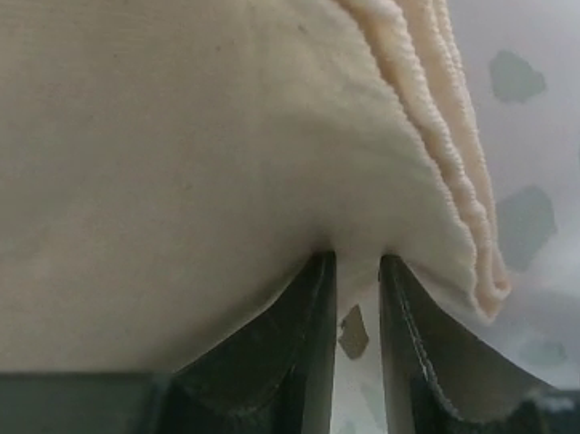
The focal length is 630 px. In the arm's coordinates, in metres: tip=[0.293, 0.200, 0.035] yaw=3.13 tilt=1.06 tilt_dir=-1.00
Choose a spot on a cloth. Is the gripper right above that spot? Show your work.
Cloth: at (141, 77)
Going straight down, the gripper lands at: (422, 259)
Error right in the image ≈ 0.004 m
Error up in the image ≈ 0.041 m
Image right, in the arm's axes = (cos(yaw), sin(yaw)) = (cos(3.13), sin(3.13)) = (-1.000, 0.012)
Image up, in the arm's axes = (-sin(yaw), cos(yaw)) = (-0.012, -1.000)
Move = error right * image right + error up * image up = 0.004 * (-1.000, 0.012) + 0.041 * (-0.012, -1.000) = (-0.004, -0.041) m
Target = tip + move = (0.293, 0.200) + (-0.004, -0.041) = (0.289, 0.159) m
Length of the move = sqrt((-0.004)^2 + (-0.041)^2) = 0.041 m
Lined up (within 0.02 m)? 0.041 >= 0.02, so no
